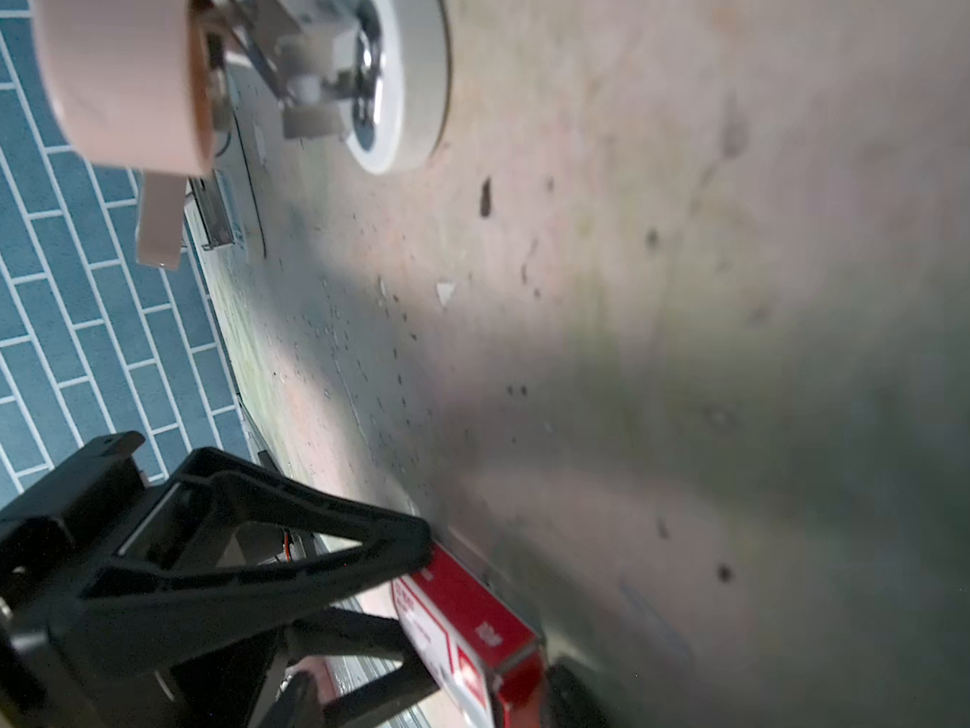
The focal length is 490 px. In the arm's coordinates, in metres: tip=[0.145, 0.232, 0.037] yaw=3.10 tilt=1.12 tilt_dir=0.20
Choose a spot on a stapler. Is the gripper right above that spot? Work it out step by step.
Stapler: pixel (378, 82)
Going straight down, the gripper lands at: (520, 637)
Error right in the picture ~ -0.041 m
Error up in the picture ~ 0.089 m
Picture right, in the arm's axes = (cos(yaw), sin(yaw)) = (cos(3.10), sin(3.10)) = (-0.999, 0.042)
Picture up, in the arm's axes = (-sin(yaw), cos(yaw)) = (-0.042, -0.999)
Move = error right * picture right + error up * picture up = -0.041 * (-0.999, 0.042) + 0.089 * (-0.042, -0.999) = (0.037, -0.091) m
Target = tip + move = (0.145, 0.232) + (0.037, -0.091) = (0.182, 0.141) m
Distance to move = sqrt(0.037**2 + (-0.091)**2) = 0.098 m
Lined up (within 0.02 m)? 0.098 >= 0.02, so no
